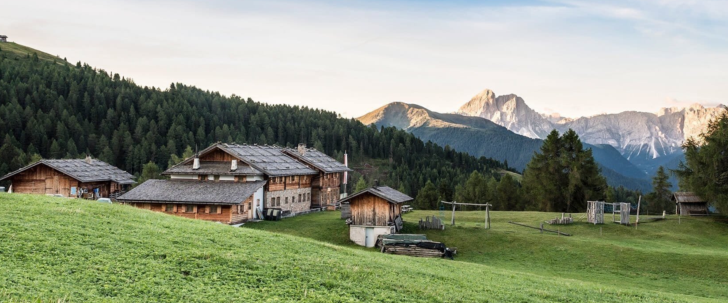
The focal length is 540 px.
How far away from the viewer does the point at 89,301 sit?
46.4ft

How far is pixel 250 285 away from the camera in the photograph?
1780cm

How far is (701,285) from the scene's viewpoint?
32.5 metres

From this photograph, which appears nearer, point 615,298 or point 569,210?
point 615,298

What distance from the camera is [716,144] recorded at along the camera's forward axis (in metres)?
56.4

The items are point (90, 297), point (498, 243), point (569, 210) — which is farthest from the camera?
point (569, 210)

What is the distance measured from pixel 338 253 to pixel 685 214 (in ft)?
175

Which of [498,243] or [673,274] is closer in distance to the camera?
[673,274]

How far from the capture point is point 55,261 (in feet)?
56.9

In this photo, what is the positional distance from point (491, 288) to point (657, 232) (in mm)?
35757

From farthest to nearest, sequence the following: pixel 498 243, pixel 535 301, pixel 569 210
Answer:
pixel 569 210 > pixel 498 243 > pixel 535 301

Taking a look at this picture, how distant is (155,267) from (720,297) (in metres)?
29.1

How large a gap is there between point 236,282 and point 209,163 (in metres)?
45.8

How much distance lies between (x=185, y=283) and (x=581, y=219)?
50.4 metres

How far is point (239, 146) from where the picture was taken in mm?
64266

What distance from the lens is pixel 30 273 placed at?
15633 mm

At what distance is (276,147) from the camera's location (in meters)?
74.8

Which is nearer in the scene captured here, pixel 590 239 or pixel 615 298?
pixel 615 298

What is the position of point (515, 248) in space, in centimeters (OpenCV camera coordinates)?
(1200, 765, 4239)

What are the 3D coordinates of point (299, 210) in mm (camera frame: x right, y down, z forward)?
(-7954, 7282, 65533)

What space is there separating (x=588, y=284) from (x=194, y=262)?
19977 millimetres

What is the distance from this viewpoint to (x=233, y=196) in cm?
5197

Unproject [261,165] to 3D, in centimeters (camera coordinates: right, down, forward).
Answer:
(-1145, 160, 5949)
